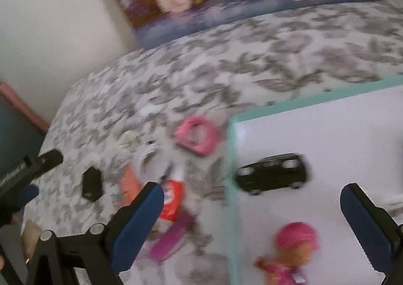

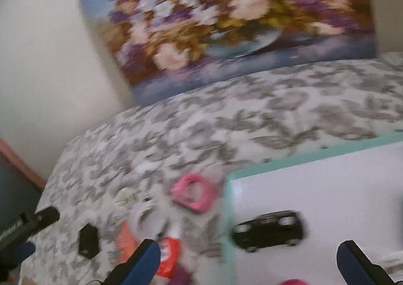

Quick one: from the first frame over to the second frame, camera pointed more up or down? up
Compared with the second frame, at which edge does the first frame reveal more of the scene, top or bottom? bottom
